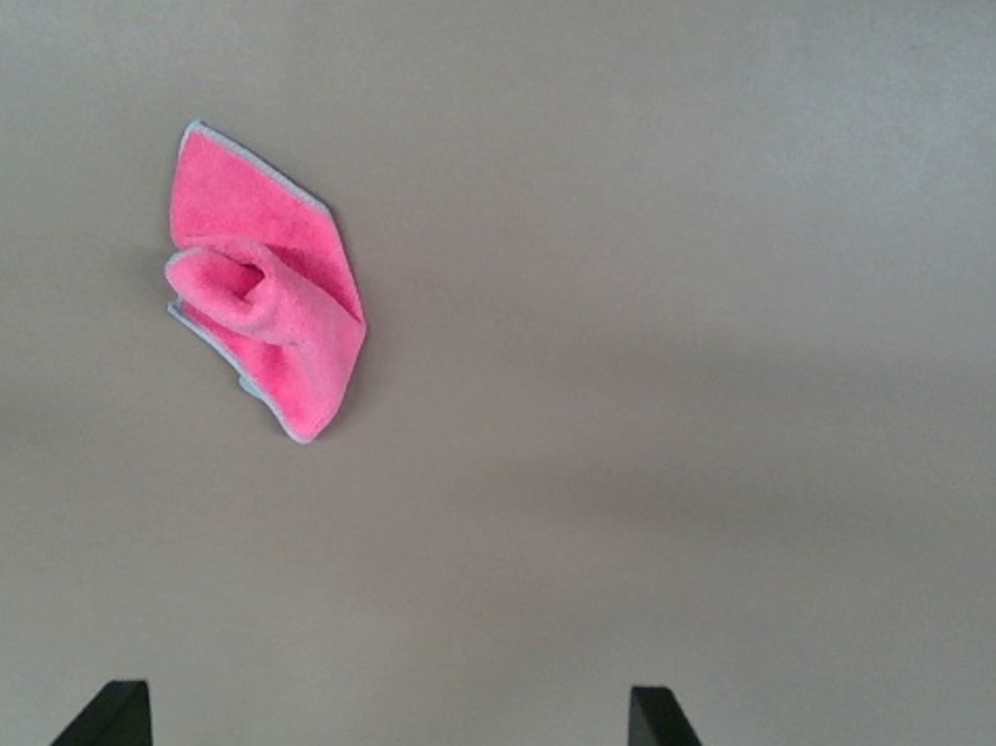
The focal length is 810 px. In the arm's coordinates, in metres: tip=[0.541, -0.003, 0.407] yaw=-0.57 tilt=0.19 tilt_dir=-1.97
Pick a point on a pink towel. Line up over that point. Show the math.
Pink towel: pixel (263, 279)
Where the gripper would land: (408, 318)
Gap right in the image ≈ -0.080 m
Gap up in the image ≈ 0.040 m
Image right, in the arm's axes = (cos(yaw), sin(yaw)) = (cos(-0.57), sin(-0.57)) = (0.842, -0.540)
Image up, in the arm's axes = (-sin(yaw), cos(yaw)) = (0.540, 0.842)
Move = gap right × image right + gap up × image up = -0.080 × (0.842, -0.540) + 0.040 × (0.540, 0.842) = (-0.046, 0.077) m
New position = tip + move = (0.541, -0.003) + (-0.046, 0.077) = (0.495, 0.074) m
Length of the move = √((-0.046)² + 0.077²) = 0.090 m
Lined up already (within 0.02 m)? 0.090 ≥ 0.02, so no
